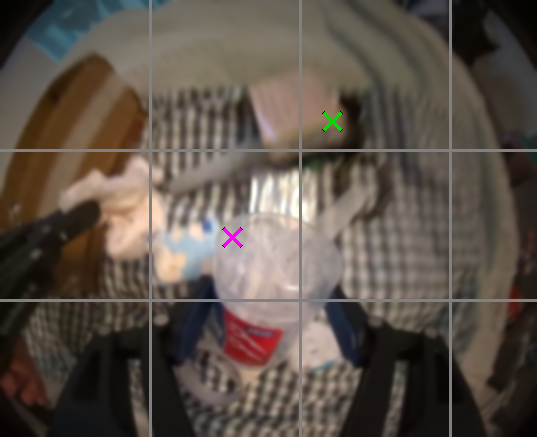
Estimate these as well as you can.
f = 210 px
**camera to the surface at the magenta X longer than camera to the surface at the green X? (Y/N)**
N

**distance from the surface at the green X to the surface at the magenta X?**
16.5 cm

